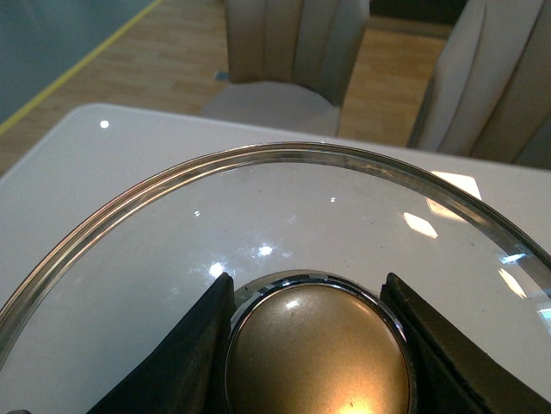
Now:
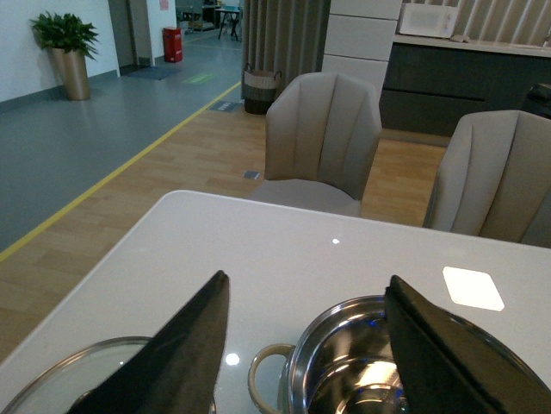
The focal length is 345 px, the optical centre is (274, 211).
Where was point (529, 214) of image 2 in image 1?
[536, 123]
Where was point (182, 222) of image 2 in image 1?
[91, 149]
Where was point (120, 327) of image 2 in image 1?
out of view
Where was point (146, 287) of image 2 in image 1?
[28, 247]
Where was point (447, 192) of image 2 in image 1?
[442, 98]
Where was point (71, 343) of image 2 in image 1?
out of view
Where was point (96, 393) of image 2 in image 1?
on the gripper
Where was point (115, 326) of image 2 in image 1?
out of view
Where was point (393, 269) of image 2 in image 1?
[362, 208]
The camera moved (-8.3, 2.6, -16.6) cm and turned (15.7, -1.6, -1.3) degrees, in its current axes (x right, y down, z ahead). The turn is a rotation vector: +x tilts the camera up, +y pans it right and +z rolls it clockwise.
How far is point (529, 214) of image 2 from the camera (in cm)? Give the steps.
Same point in image 1: (536, 123)
Lens distortion: small
With the camera's turn undone = (536, 123) rotated by (-15.7, 1.6, 1.3) degrees = (544, 225)
Disparity in x = 544 − 529 = 15 px
Pixels from centre = 544 − 274 = 270 px
Depth = (focal length × move right − pixels from centre × move ahead) ÷ disparity = (345 × (-8.3) − 270 × (-16.6)) ÷ 15 = (-2863.5 − (-4482)) ÷ 15 = 1618.5 ÷ 15 = 107.9 cm
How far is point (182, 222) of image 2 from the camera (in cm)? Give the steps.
Same point in image 1: (91, 149)
Lens distortion: small
With the camera's turn undone = (91, 149) rotated by (-15.7, 1.6, 1.3) degrees = (106, 241)
Disparity in x = 106 − 182 = -76 px
Pixels from centre = 106 − 274 = -168 px
Depth = (focal length × move right − pixels from centre × move ahead) ÷ disparity = (345 × (-8.3) − (-168) × (-16.6)) ÷ (-76) = (-2863.5 − 2788.8) ÷ (-76) = -5652.3 ÷ (-76) = 74.4 cm
